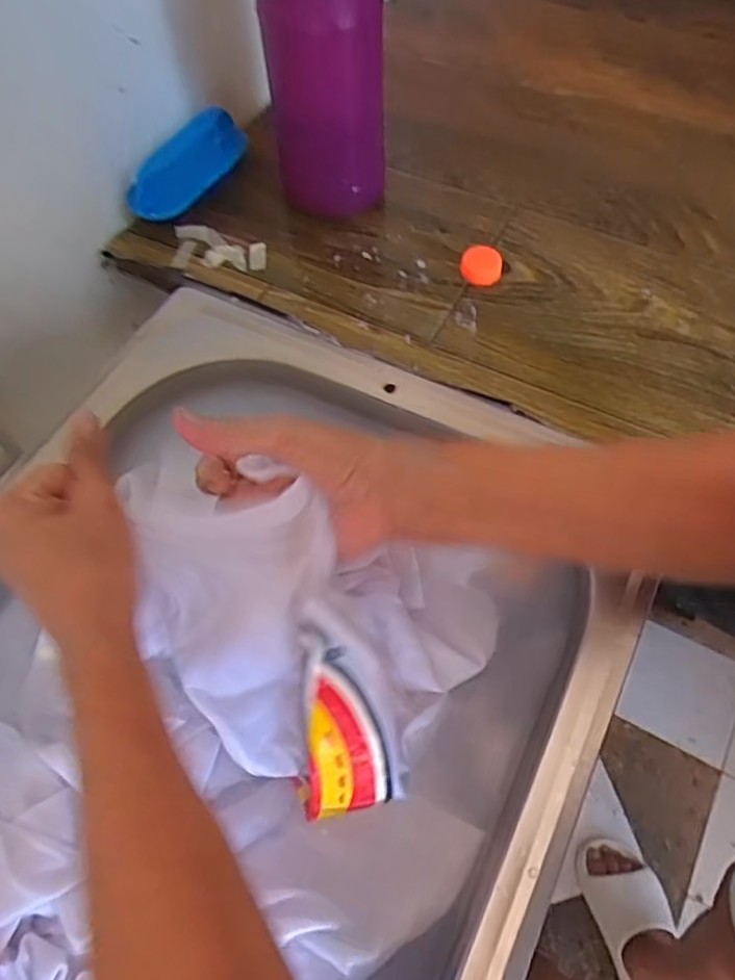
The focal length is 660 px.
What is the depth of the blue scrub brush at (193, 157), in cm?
56.3
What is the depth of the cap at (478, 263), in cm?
52.2
